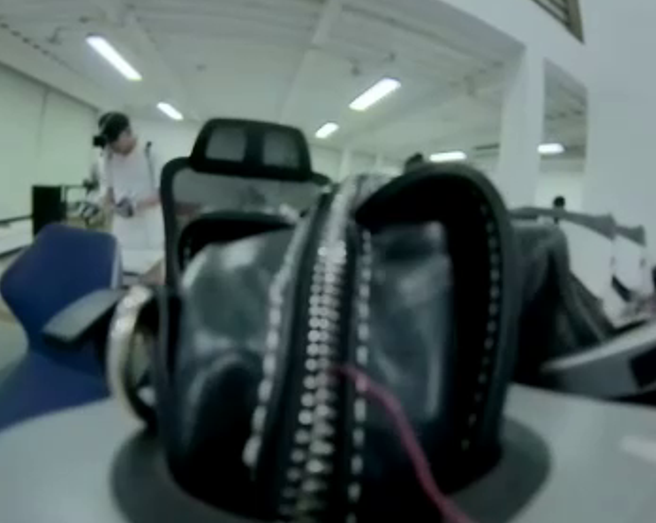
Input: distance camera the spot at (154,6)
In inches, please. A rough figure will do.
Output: 66
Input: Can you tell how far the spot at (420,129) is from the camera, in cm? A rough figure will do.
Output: 403
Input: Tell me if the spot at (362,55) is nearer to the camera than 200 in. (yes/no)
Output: yes
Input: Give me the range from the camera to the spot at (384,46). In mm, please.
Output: 2219
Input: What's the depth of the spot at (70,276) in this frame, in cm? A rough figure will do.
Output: 55
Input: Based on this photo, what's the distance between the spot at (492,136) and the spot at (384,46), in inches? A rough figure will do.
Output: 101
